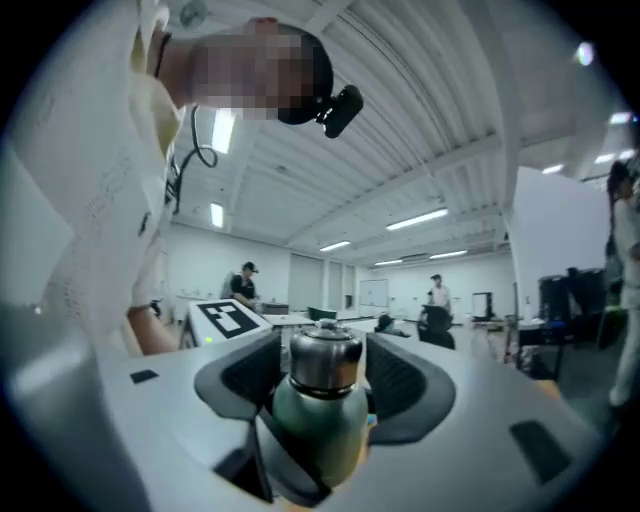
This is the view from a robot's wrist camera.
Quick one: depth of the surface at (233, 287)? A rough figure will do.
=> It's 207 cm away.
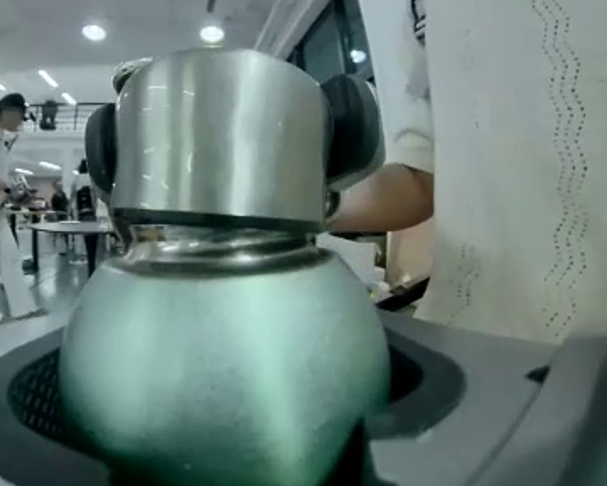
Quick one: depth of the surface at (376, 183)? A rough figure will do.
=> It's 35 cm away.
